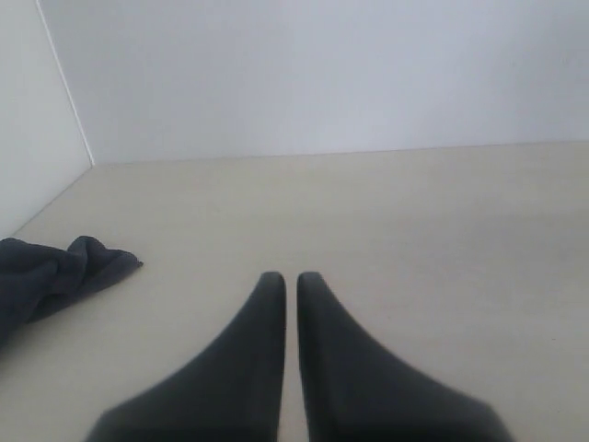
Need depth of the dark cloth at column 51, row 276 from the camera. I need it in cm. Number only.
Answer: 41.2
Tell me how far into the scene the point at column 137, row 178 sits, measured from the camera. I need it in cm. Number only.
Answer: 66.6
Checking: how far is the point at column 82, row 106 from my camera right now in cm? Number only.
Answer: 68.2
